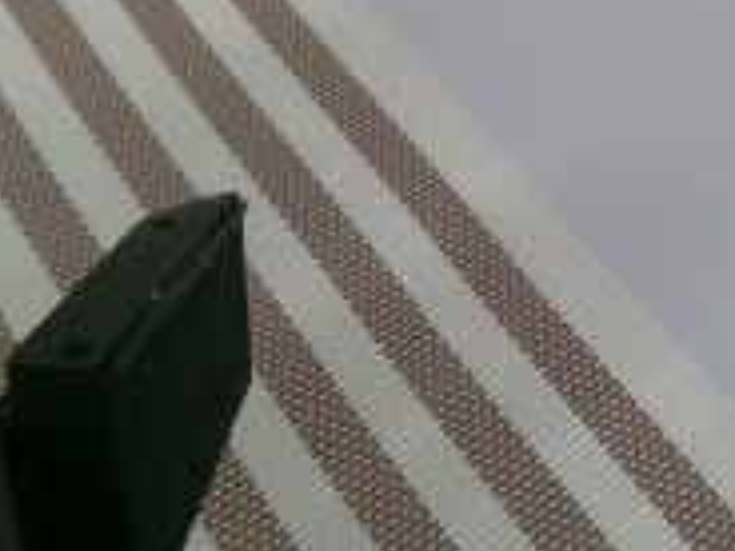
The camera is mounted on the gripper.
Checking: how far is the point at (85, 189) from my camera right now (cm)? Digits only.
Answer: 19.3
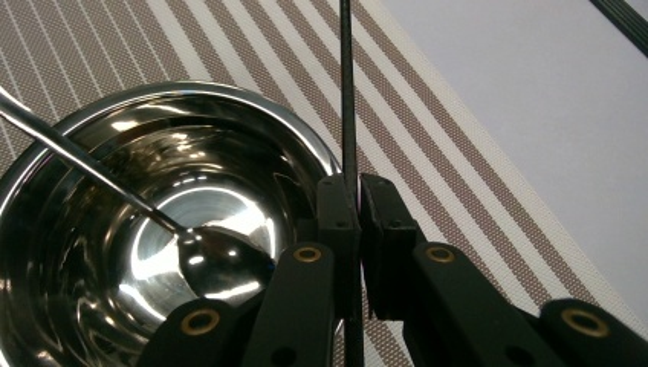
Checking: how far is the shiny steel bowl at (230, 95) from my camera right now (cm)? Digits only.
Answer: 14.7
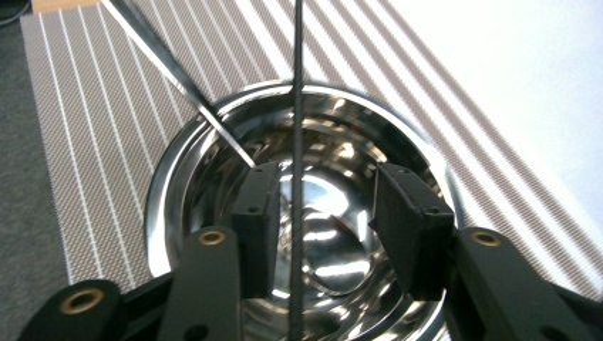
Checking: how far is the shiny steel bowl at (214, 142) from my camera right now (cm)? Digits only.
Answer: 14.6
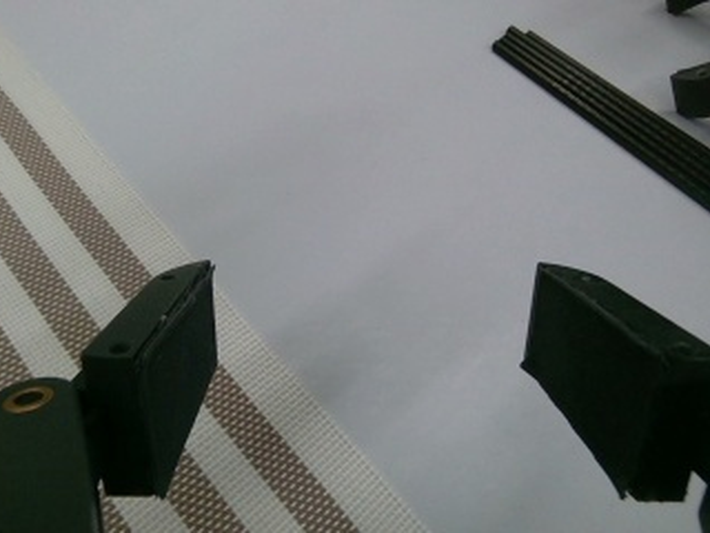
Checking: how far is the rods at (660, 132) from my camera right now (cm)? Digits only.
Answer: 21.8
